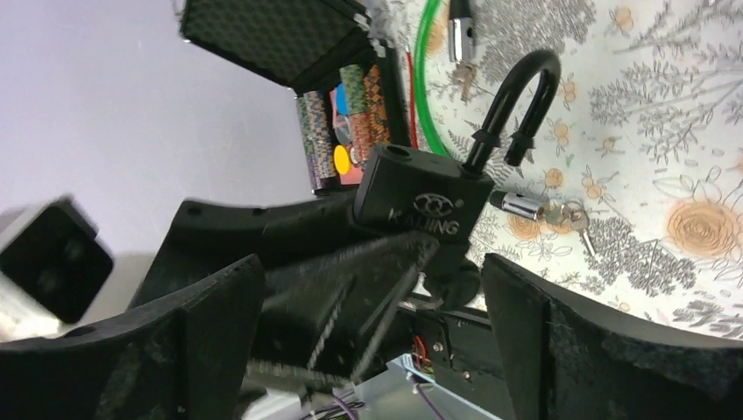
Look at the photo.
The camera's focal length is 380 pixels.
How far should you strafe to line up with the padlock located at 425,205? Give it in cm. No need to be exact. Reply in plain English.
In the left-right direction, the padlock located at 425,205 is displaced from the claw by 2 cm to the right.
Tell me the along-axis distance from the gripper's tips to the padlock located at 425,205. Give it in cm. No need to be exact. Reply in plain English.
The forward offset of the padlock located at 425,205 from the gripper's fingertips along the gripper's axis is 2 cm.
